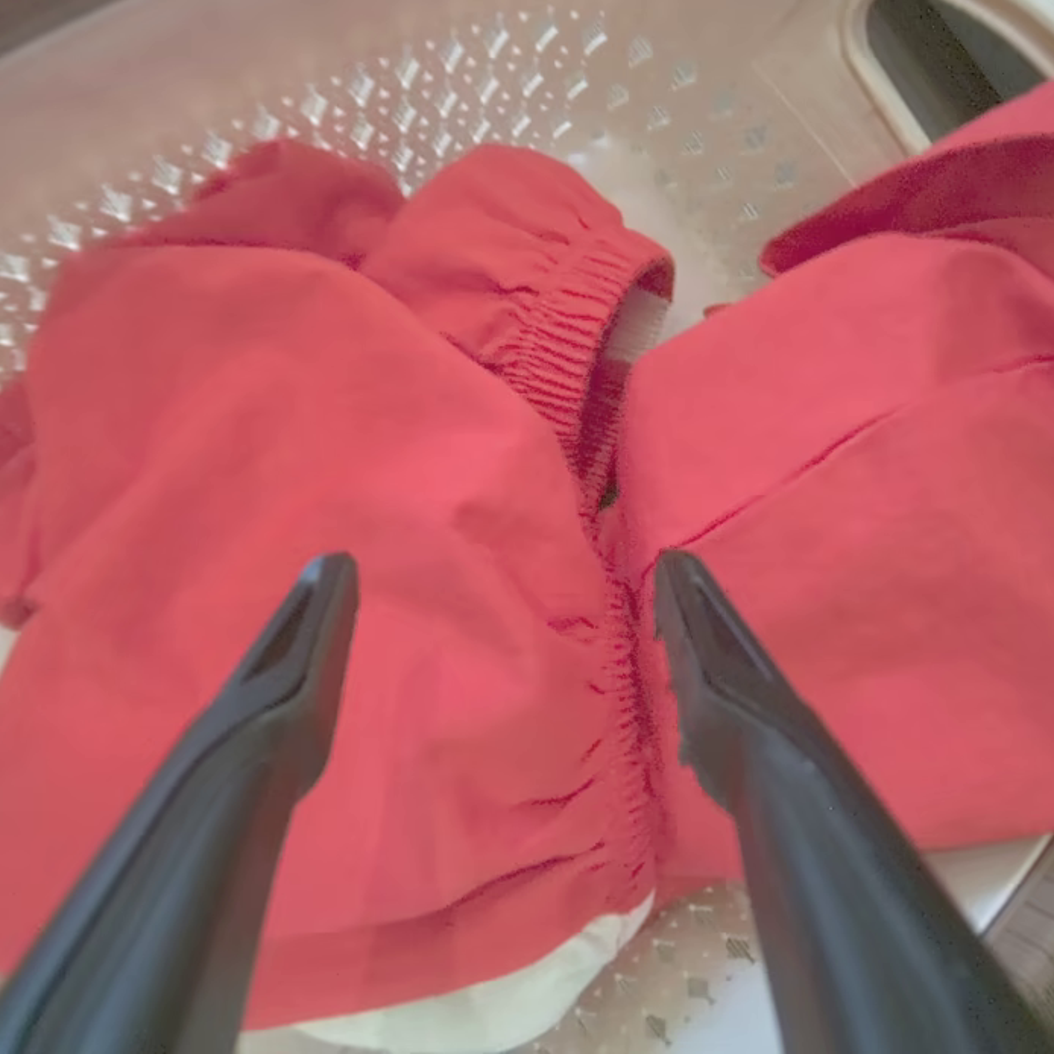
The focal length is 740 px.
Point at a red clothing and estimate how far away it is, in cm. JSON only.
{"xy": [939, 441], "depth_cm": 13.7}
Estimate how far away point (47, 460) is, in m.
0.146
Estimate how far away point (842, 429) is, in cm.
14.7
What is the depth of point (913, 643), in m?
0.142
